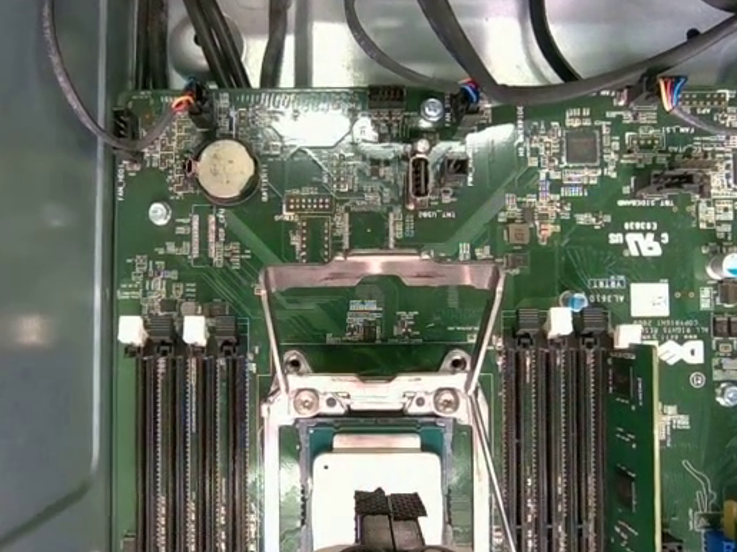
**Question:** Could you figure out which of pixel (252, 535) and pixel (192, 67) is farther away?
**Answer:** Pixel (192, 67).

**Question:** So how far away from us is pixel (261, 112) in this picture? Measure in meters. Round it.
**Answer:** About 0.20 meters.

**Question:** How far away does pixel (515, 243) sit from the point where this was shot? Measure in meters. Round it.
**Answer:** About 0.20 meters.

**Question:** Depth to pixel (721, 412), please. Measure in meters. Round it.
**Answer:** About 0.19 meters.

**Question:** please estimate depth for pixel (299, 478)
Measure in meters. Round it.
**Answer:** About 0.19 meters.

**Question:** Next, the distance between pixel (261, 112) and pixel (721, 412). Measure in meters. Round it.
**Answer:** About 0.19 meters.

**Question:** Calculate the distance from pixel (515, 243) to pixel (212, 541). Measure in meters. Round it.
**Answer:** About 0.14 meters.

